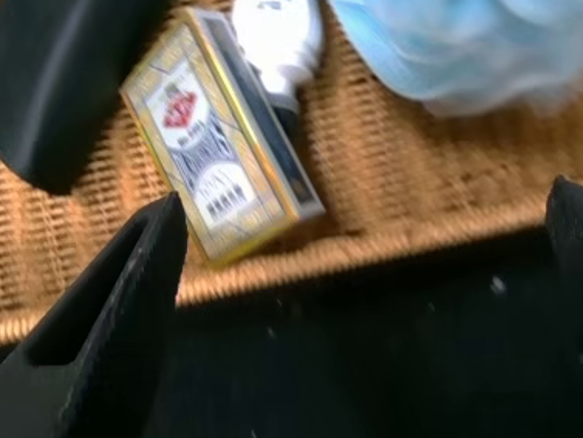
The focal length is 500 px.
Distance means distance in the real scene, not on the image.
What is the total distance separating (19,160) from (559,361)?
0.271 m

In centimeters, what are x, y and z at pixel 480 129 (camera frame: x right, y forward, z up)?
(9.3, 24.1, 4.4)

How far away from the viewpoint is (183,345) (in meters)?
0.254

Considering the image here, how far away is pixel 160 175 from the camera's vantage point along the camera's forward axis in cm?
25.1

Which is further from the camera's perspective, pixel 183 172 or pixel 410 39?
pixel 183 172

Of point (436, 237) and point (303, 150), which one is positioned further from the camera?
point (303, 150)

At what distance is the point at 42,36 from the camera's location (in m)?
0.221

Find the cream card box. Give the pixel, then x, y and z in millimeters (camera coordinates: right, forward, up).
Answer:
(220, 136), at (-29, 210, 34)

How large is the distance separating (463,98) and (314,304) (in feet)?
0.394

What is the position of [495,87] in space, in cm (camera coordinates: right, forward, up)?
(7.8, 18.5, 5.0)

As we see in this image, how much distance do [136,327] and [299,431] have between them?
0.179m

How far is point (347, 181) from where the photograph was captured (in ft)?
0.800

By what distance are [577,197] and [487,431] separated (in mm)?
179

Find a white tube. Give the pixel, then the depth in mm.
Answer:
(274,5), 212 mm

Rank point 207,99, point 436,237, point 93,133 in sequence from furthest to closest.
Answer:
point 93,133, point 207,99, point 436,237

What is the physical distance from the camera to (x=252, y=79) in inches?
8.40

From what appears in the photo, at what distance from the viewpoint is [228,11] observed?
0.803 feet

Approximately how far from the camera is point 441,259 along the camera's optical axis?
24.6cm

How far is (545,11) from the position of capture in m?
0.151
